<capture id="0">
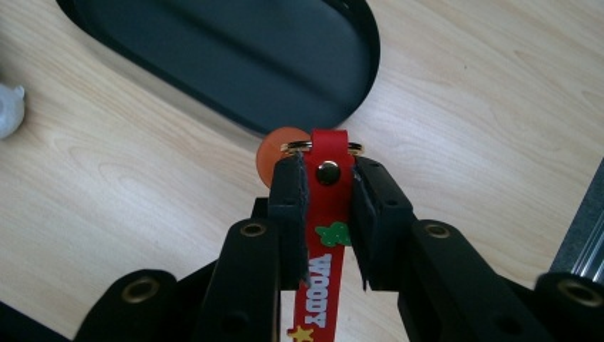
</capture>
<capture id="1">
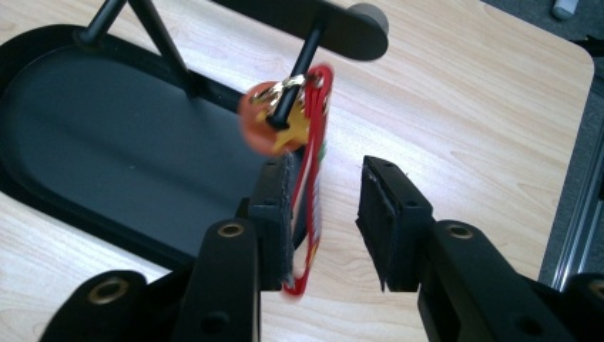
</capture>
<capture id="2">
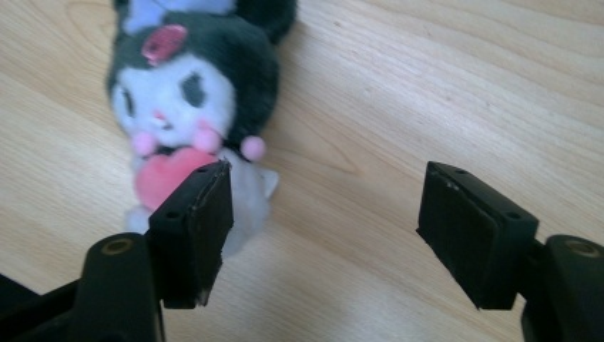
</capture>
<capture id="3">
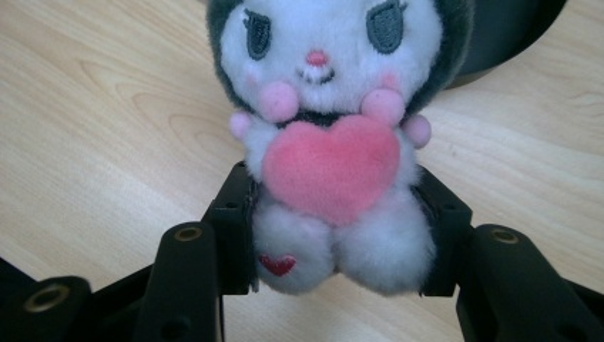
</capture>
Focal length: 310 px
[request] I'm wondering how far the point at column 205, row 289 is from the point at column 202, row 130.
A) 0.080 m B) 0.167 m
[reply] B)
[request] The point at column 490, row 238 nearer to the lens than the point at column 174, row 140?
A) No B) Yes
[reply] B)
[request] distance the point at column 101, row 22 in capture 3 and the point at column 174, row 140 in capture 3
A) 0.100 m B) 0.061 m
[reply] A)
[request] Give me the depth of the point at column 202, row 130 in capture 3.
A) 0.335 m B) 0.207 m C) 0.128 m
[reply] B)
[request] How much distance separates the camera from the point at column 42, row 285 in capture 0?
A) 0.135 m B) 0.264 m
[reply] B)
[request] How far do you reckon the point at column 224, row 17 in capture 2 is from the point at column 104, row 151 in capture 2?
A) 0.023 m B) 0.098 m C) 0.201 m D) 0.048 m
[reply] B)
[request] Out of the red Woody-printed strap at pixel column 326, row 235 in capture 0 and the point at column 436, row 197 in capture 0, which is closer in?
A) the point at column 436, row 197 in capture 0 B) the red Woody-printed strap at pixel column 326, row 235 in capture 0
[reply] B)
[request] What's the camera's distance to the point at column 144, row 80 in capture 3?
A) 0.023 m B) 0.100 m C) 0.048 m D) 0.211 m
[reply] D)
